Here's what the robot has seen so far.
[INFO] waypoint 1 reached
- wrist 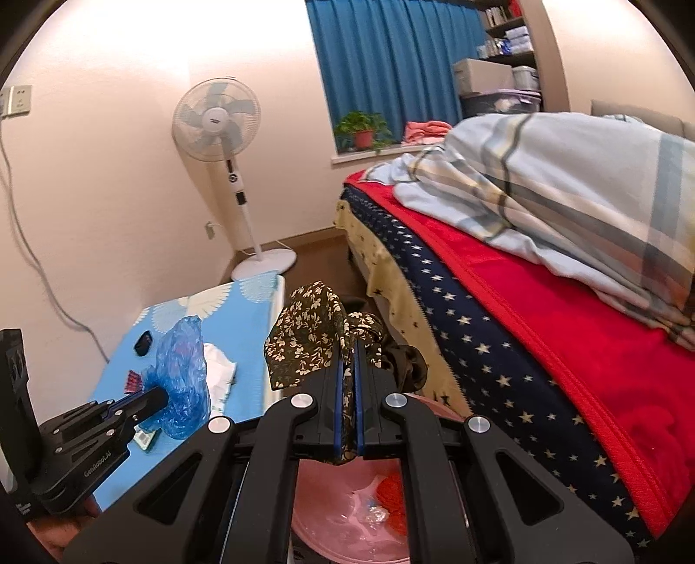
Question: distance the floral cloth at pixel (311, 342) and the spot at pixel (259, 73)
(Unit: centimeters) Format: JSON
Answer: {"result_cm": 165.3}

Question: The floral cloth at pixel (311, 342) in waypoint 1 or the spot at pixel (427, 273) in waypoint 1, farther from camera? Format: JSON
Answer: {"result": "spot at pixel (427, 273) in waypoint 1"}

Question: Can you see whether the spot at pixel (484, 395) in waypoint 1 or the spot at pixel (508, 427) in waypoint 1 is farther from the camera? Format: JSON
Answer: {"result": "spot at pixel (484, 395) in waypoint 1"}

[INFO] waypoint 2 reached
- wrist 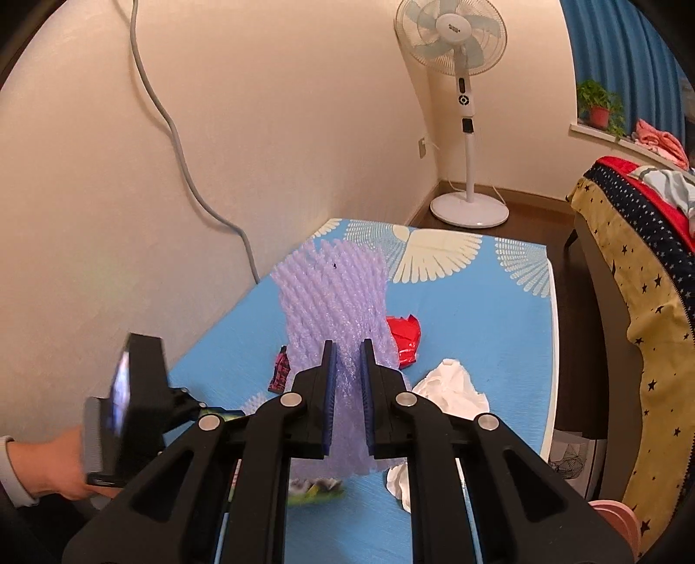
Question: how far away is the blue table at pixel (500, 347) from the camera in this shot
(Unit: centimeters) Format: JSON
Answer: {"result_cm": 26.9}

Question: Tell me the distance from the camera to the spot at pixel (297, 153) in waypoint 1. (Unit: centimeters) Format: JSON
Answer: {"result_cm": 140.8}

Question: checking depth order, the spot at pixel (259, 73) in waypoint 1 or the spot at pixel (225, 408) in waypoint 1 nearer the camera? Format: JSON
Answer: {"result": "spot at pixel (225, 408) in waypoint 1"}

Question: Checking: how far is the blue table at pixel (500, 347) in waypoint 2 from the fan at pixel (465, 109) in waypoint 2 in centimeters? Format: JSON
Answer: {"result_cm": 105.7}

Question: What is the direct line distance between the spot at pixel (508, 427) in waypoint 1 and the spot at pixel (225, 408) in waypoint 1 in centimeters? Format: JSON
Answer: {"result_cm": 35.9}

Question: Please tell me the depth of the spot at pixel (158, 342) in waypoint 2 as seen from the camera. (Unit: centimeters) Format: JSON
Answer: {"result_cm": 15.3}

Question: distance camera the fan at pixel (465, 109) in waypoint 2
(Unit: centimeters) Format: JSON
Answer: {"result_cm": 86.3}

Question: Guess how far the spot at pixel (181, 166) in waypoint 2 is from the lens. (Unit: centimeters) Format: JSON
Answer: {"result_cm": 28.1}

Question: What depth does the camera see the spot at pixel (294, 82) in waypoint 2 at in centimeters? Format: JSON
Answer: {"result_cm": 39.6}

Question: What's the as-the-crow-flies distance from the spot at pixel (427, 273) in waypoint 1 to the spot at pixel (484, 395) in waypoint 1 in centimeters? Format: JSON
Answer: {"result_cm": 17.0}

